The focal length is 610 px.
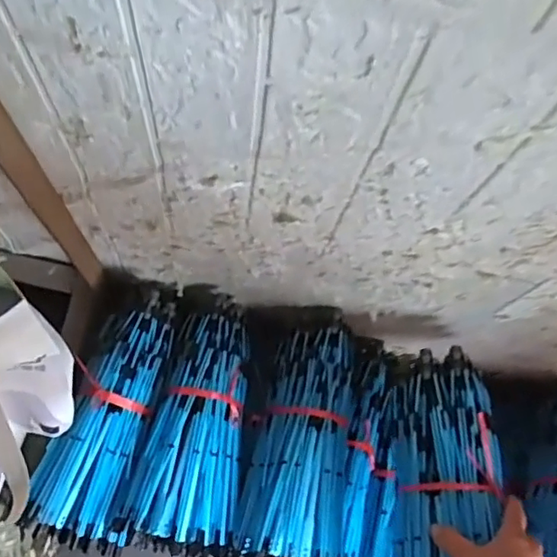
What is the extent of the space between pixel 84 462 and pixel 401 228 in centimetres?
43.8

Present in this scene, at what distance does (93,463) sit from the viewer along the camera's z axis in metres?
0.672

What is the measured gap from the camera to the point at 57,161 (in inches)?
21.45

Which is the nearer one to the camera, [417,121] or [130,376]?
[417,121]

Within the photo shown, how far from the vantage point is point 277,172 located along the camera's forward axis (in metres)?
0.486

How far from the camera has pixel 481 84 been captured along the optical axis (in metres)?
0.351

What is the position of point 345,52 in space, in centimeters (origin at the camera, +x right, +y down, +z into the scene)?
(3.4, -12.0, 35.3)

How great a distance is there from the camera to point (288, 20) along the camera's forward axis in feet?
1.106

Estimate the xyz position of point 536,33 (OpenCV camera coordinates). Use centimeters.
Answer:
(11.8, -11.2, 31.6)

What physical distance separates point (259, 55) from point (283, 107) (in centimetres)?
4.6

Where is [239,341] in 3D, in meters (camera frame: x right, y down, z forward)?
(-0.051, 0.083, 0.775)

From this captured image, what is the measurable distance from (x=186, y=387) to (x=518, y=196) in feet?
1.390

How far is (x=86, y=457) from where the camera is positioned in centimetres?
67.2

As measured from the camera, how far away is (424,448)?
0.627 meters

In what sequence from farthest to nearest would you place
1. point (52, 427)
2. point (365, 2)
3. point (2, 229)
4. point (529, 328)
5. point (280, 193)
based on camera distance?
point (2, 229) → point (529, 328) → point (52, 427) → point (280, 193) → point (365, 2)

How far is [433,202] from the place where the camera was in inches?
18.93

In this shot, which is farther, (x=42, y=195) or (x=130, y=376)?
(x=130, y=376)

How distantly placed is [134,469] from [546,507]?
0.496 metres

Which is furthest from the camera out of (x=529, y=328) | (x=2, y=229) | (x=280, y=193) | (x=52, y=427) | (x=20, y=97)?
(x=2, y=229)

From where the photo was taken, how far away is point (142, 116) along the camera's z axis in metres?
0.449

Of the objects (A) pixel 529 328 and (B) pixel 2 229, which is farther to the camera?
(B) pixel 2 229

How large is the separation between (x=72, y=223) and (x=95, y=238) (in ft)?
0.155

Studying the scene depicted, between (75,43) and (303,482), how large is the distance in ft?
1.609
